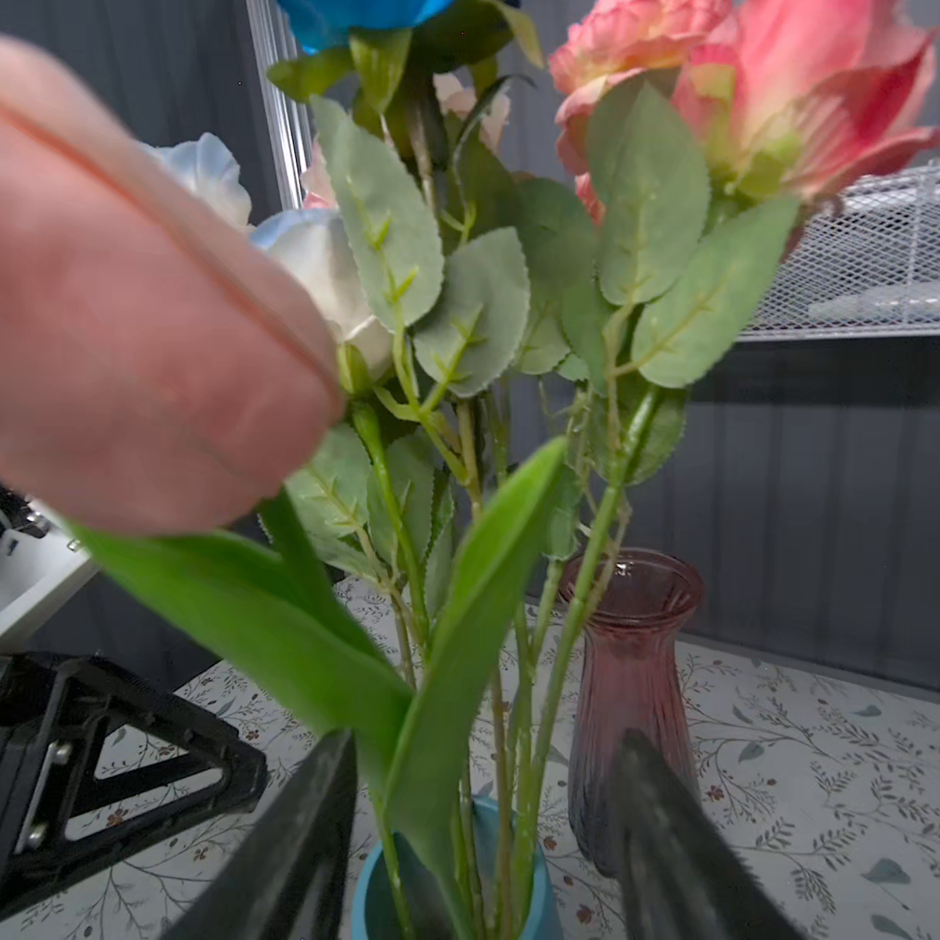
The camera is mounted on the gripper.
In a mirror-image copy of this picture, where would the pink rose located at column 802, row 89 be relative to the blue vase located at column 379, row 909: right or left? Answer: left
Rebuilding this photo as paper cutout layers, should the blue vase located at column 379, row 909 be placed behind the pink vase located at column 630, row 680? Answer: no
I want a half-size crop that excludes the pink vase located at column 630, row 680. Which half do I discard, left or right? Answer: right
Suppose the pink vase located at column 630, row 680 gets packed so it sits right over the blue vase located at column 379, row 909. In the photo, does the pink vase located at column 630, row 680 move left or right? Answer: left
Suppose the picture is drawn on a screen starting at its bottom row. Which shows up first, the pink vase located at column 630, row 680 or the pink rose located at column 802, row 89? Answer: the pink vase
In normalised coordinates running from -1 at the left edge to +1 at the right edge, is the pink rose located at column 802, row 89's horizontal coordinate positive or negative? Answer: positive
